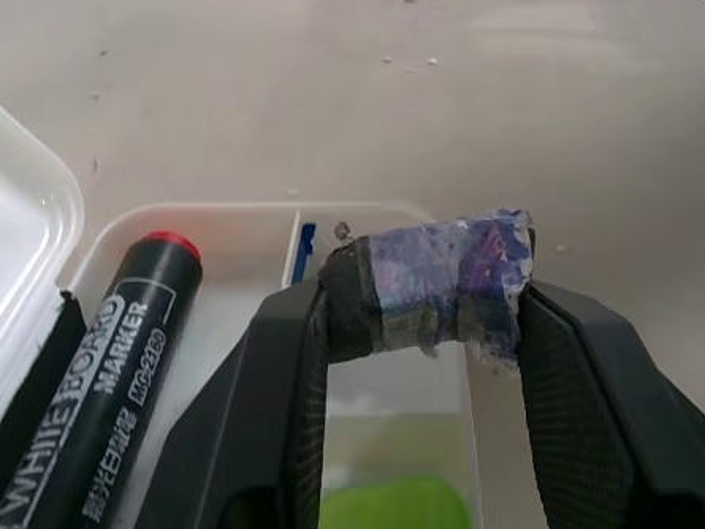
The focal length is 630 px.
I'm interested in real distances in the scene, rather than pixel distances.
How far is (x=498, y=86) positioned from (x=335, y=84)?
0.206 feet

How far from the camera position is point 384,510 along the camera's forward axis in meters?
0.106

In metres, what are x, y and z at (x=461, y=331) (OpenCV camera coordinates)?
(0.018, 0.011, 0.103)

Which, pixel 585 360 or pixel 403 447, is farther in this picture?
pixel 403 447

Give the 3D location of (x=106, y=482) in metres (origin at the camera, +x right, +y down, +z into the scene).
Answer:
(-0.045, 0.040, 0.117)

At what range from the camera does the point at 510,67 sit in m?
0.248

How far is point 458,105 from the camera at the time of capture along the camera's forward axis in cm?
22.8

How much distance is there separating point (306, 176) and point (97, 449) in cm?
10.8

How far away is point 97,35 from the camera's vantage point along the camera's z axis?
11.34 inches

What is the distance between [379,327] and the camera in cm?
10.5

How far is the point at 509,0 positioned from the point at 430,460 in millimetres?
249

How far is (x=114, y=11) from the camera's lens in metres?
0.307

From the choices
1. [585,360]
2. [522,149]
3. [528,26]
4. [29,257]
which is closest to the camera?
[585,360]

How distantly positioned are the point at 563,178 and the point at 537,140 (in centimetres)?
2.3

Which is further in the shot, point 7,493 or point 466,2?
point 466,2

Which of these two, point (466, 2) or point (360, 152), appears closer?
point (360, 152)

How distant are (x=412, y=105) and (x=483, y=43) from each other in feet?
0.199

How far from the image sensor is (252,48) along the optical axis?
10.63 inches

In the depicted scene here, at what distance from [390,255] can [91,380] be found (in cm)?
6.5

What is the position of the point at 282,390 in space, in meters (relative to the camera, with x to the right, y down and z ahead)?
(-0.008, 0.015, 0.073)

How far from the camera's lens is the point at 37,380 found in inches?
5.06

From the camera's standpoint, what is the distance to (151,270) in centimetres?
14.6

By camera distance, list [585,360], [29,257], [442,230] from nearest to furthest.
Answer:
[585,360] → [442,230] → [29,257]
